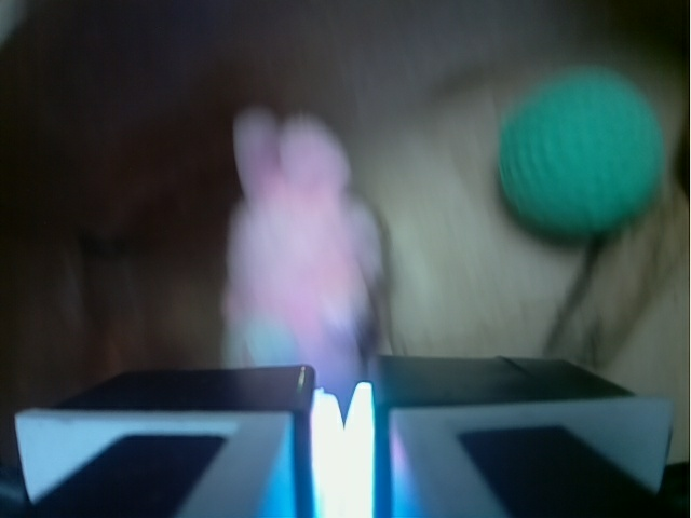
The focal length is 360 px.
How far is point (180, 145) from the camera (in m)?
0.110
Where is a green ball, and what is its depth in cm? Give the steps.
Location: (581, 146)
Opposite edges: (510, 204), (651, 110)
Apparent size = √((651 - 510)² + (204 - 110)²) = 169 px
Physical size ≈ 3.9 cm
Distance from the camera = focal length × physical size / apparent size = 360 × 3.9 / 169 = 8.3 cm
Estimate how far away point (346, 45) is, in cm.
10.4
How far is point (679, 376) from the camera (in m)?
0.093
